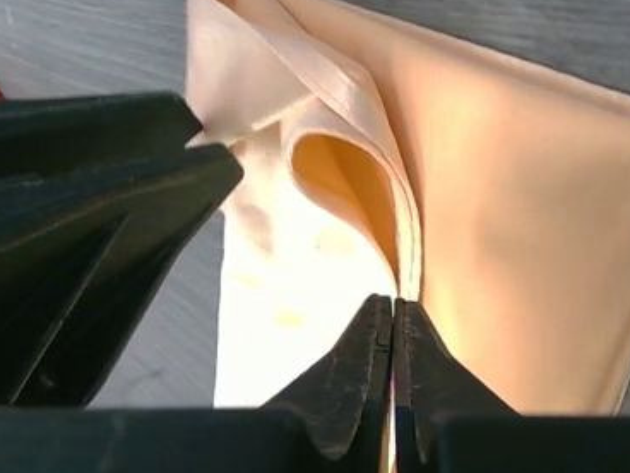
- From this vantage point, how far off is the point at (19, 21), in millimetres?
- about 416 millimetres
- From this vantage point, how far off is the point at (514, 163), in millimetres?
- about 153 millimetres
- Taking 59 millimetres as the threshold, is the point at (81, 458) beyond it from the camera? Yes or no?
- no
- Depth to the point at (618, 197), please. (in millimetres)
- about 135 millimetres
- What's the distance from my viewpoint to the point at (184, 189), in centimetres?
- about 17.1 centimetres
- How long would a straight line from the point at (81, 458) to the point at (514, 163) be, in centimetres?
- about 13.5 centimetres
